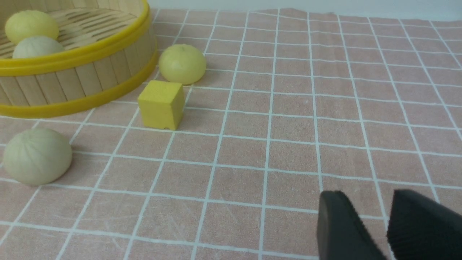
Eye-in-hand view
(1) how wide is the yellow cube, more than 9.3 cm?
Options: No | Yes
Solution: No
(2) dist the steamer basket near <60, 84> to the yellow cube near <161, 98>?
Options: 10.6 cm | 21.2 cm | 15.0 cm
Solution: 10.6 cm
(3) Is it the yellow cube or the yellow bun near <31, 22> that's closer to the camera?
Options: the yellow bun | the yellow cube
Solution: the yellow cube
